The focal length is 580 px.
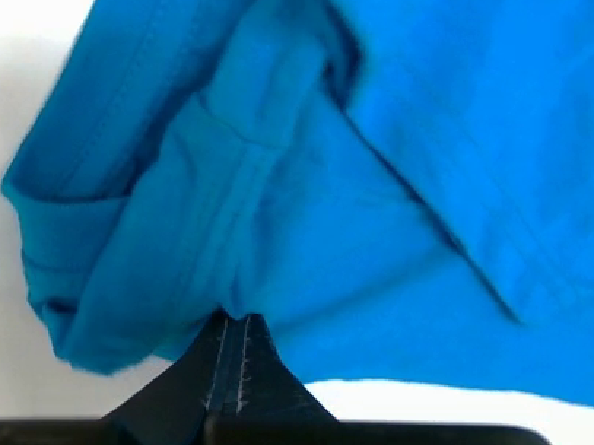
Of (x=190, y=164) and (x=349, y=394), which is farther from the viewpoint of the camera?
(x=349, y=394)

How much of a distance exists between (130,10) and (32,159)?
0.135 feet

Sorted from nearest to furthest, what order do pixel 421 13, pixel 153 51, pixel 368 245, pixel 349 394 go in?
pixel 153 51, pixel 421 13, pixel 368 245, pixel 349 394

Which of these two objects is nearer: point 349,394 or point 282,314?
point 282,314

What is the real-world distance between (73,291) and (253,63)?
74mm

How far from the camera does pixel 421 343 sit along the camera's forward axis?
20.2cm

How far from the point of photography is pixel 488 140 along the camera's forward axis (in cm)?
17.8

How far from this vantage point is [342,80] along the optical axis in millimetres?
154

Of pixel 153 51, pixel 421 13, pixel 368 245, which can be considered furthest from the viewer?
pixel 368 245

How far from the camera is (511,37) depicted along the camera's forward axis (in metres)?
0.17

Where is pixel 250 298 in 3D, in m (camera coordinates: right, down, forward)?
(-0.014, 0.022, 0.166)

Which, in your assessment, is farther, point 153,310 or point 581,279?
point 581,279

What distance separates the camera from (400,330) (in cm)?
19.6

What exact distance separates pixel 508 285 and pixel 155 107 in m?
0.13

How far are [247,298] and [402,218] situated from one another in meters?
0.05

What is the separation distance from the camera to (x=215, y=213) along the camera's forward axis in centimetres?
14.8

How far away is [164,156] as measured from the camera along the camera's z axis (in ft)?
0.46

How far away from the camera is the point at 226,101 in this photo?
0.14 metres

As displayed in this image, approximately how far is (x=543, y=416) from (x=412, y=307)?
4.09 inches

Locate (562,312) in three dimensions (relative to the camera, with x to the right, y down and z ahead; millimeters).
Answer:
(100, 34, 220)

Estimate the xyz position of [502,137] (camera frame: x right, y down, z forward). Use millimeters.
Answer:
(62, -25, 180)

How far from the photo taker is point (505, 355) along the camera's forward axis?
22.1 centimetres
